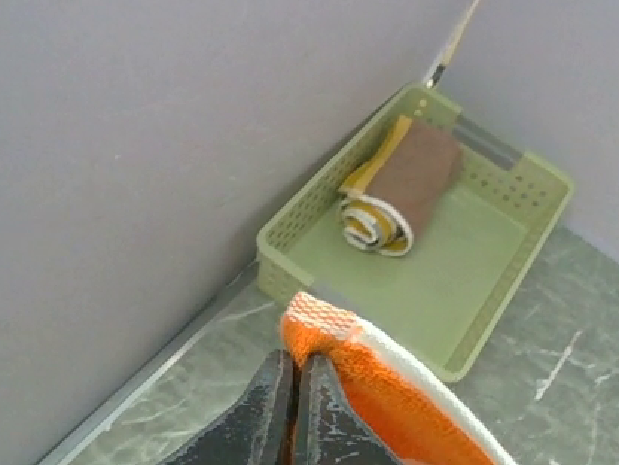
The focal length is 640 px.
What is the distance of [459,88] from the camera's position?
0.753 m

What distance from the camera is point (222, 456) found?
3.22 inches

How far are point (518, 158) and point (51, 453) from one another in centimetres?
52.9

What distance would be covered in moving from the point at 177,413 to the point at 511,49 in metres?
0.497

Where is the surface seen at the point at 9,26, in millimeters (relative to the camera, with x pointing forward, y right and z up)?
(243, -109, 75)

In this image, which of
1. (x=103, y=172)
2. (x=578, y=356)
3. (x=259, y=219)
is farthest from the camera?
(x=578, y=356)

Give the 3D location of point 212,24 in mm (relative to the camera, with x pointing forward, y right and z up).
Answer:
(343, -50, 106)

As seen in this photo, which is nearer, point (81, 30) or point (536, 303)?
point (81, 30)

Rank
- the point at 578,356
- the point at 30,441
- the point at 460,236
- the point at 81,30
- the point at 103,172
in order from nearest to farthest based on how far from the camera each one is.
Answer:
the point at 81,30, the point at 103,172, the point at 30,441, the point at 578,356, the point at 460,236

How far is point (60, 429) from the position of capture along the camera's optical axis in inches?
20.11

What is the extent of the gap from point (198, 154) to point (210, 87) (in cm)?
5.3

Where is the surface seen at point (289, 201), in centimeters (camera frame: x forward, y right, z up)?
(58.3, -1.7, 2.6)

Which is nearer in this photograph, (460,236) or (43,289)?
(43,289)

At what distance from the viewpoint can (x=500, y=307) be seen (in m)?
0.583

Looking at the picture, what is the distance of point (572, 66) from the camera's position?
0.654 metres

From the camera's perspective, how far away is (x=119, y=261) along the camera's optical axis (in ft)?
1.377

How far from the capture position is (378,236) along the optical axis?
2.043ft

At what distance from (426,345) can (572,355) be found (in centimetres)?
15.9

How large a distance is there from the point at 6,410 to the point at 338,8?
34.8 centimetres

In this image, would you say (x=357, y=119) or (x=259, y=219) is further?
(x=357, y=119)

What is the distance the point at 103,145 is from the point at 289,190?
11.18 inches

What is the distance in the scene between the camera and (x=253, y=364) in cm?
57.2

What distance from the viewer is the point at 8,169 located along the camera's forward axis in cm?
28.8
